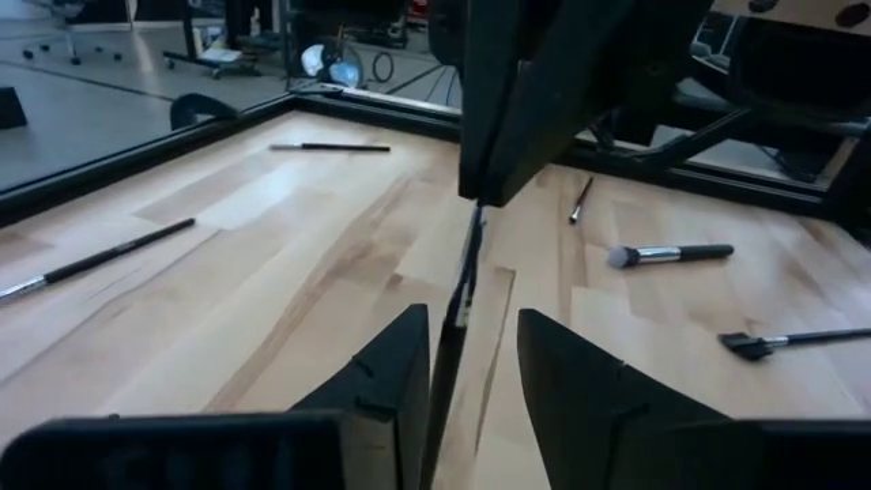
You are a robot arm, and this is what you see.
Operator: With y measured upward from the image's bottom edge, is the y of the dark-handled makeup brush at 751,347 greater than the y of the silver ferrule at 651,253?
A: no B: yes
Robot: A: no
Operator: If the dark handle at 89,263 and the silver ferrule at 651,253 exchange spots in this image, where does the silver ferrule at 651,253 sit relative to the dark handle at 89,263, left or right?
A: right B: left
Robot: B: left
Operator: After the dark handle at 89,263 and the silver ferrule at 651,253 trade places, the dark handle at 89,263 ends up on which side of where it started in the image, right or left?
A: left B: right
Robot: B: right
